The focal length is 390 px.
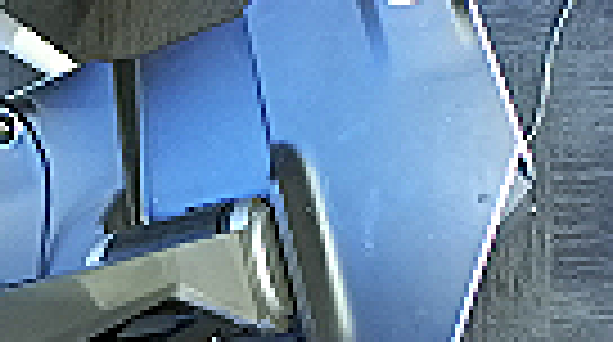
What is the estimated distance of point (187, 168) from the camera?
48.0 centimetres

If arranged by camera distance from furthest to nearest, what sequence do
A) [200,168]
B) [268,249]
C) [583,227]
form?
[583,227] > [200,168] > [268,249]

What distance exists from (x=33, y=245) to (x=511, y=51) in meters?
0.726

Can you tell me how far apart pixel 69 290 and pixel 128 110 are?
38.5cm

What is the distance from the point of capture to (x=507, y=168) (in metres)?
0.373

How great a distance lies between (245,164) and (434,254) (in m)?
0.227

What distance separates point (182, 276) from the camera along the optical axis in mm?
252

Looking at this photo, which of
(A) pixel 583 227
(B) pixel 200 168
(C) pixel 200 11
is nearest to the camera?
(B) pixel 200 168

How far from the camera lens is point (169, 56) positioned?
529 mm

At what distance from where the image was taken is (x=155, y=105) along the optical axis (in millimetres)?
515

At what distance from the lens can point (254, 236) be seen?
342mm

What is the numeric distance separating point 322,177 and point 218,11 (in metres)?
0.515

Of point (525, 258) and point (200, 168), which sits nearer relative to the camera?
point (200, 168)

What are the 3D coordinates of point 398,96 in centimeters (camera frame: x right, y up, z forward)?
(9.3, 7.5, 40.9)

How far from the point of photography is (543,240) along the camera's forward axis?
61.1cm

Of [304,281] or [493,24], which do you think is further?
[493,24]

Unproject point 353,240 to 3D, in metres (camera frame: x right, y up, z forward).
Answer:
(0.047, -0.070, 0.396)

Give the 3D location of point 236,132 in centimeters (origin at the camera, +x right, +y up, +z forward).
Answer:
(-8.5, 4.6, 47.4)

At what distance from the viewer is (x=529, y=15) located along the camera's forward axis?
602mm

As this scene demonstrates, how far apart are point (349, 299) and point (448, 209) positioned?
5.07 inches

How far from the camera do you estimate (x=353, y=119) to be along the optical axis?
41.6cm

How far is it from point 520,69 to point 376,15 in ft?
0.977
